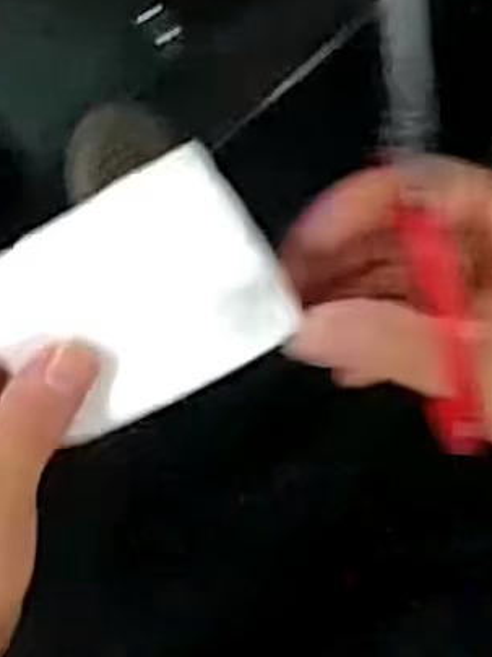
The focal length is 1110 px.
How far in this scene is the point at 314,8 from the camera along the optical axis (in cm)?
129.1

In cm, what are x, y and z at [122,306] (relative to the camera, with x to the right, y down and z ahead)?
(-4.2, -0.8, 37.6)

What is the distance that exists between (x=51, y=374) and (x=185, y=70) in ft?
3.33

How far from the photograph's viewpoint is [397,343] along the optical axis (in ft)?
1.18

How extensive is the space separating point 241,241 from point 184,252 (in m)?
0.02

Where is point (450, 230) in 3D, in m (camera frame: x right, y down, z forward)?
(0.067, -0.033, 0.377)

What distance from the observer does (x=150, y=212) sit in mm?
361

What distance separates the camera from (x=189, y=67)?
1.33 m

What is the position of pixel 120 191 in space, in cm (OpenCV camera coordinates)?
(-4.1, -4.5, 36.0)

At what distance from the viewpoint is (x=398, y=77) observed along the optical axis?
0.32m

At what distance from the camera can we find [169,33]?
1.31 m

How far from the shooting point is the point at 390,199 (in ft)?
1.25

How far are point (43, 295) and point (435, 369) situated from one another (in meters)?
0.13

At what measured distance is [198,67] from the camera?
52.44 inches

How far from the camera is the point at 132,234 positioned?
36.5 centimetres
